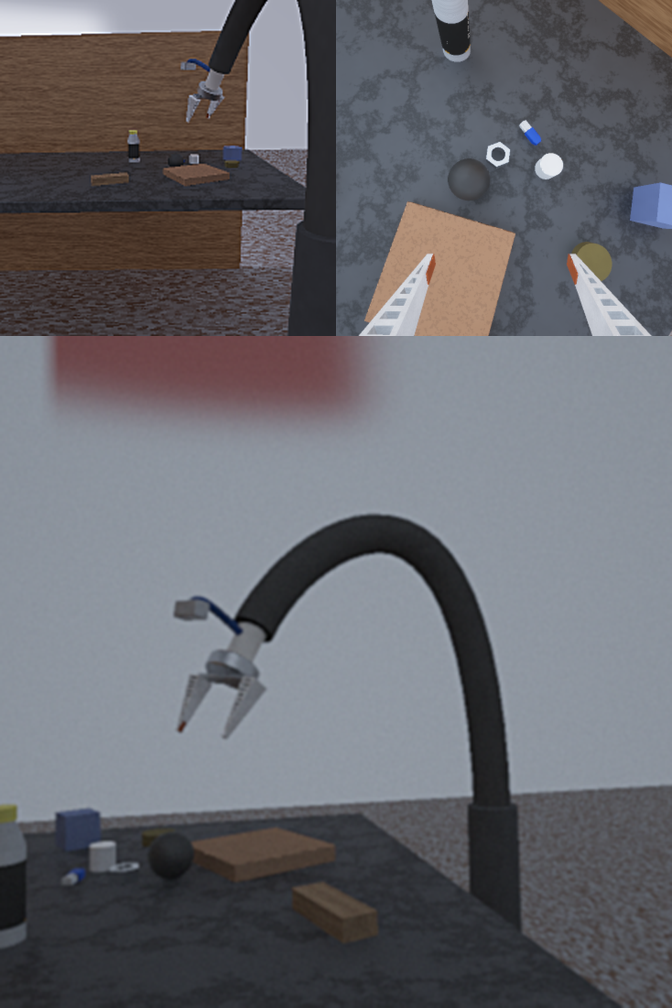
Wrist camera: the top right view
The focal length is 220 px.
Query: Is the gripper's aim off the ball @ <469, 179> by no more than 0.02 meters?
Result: no
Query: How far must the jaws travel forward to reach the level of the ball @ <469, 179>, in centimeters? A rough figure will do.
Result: 13 centimeters in the pointing direction.
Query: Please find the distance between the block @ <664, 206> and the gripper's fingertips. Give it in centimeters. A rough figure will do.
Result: The block @ <664, 206> is 26 centimeters away.
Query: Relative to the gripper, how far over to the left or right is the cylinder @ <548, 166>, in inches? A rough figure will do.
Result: 3 inches right, approximately.
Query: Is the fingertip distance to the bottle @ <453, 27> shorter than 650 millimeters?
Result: yes
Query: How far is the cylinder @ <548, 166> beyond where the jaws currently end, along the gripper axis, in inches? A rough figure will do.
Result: About 7 inches along the axis.
